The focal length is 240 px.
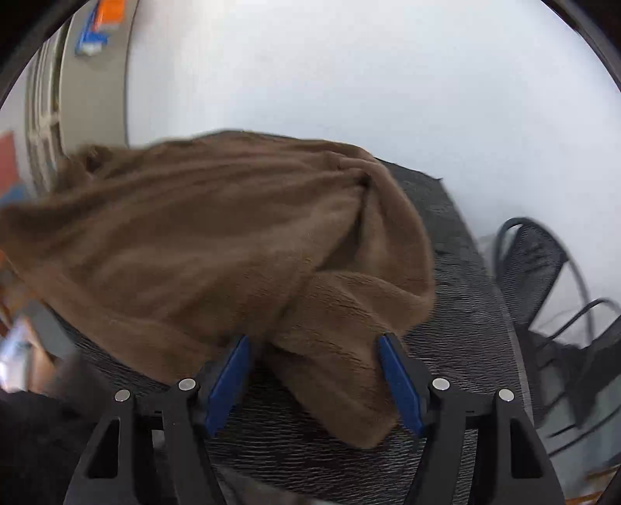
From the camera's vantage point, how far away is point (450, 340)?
191mm

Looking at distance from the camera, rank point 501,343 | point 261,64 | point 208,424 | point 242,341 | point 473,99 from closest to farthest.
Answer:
point 208,424 → point 242,341 → point 501,343 → point 473,99 → point 261,64

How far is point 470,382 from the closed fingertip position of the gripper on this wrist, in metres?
0.157

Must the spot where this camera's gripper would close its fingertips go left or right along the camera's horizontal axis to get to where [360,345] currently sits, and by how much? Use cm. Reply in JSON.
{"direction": "right", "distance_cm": 2.4}

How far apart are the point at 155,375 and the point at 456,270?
1.083 ft

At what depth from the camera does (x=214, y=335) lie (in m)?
0.125

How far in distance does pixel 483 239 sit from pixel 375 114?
607 mm

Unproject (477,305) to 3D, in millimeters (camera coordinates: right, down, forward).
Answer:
(197, 43, 232)

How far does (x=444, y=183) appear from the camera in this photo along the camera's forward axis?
2.253 feet

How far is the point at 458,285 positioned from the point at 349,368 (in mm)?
217

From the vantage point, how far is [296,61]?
1.861 ft

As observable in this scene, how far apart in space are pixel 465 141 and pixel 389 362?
796 millimetres

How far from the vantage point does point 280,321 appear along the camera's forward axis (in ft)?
0.418

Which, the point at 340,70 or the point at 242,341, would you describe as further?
the point at 340,70

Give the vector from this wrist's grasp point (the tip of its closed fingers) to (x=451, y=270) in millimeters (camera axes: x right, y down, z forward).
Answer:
(181, -34, 143)

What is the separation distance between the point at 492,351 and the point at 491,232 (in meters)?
0.765

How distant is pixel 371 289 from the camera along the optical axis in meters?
0.143

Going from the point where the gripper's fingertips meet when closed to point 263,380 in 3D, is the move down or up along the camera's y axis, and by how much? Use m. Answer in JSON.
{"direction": "down", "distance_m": 0.036}

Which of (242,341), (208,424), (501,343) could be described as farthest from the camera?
(501,343)

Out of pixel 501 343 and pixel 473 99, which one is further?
pixel 473 99

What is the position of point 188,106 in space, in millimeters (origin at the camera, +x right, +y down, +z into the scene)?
(-516, -684, 745)

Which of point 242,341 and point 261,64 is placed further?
point 261,64

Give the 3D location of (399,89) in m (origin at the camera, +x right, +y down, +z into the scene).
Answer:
(0.270, -0.544, 0.545)

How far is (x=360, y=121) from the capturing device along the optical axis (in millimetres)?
654

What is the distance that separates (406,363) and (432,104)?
0.779 metres

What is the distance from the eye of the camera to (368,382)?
0.104 m

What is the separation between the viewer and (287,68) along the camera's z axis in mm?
589
